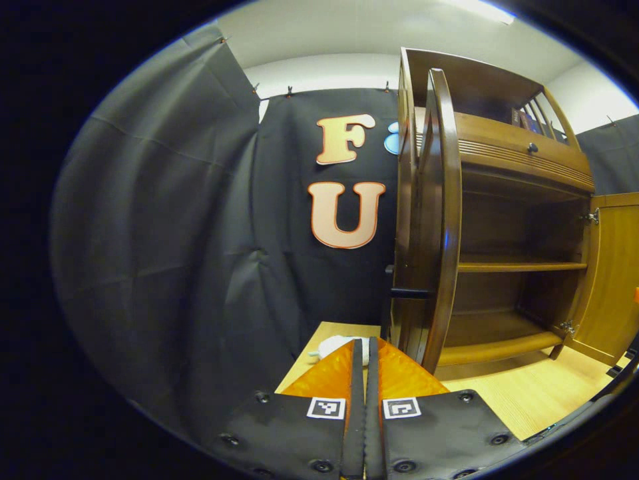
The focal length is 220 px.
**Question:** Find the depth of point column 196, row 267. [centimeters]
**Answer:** Somewhere near 66.2 cm.

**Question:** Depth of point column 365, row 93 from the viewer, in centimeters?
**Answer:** Looks like 94.4 cm.

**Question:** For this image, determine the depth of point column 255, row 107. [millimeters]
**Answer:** That's 965 mm.

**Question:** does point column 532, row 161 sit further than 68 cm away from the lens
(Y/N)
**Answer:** N

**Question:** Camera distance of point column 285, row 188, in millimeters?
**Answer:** It's about 1022 mm away.

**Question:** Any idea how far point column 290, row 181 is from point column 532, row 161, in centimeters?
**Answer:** About 97.8 cm.

